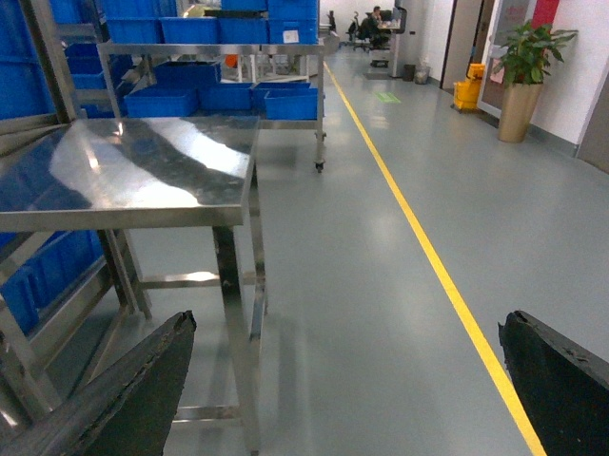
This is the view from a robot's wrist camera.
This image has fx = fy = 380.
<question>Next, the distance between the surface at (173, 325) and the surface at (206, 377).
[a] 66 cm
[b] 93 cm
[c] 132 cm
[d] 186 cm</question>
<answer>c</answer>
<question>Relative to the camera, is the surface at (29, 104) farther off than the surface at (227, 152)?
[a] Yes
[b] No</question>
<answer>a</answer>
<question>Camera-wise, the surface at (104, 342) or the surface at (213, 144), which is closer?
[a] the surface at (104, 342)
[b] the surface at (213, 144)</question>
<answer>b</answer>
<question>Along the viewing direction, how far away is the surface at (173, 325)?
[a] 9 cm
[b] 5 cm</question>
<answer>a</answer>
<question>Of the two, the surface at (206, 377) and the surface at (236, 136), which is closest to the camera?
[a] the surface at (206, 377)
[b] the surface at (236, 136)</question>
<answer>b</answer>
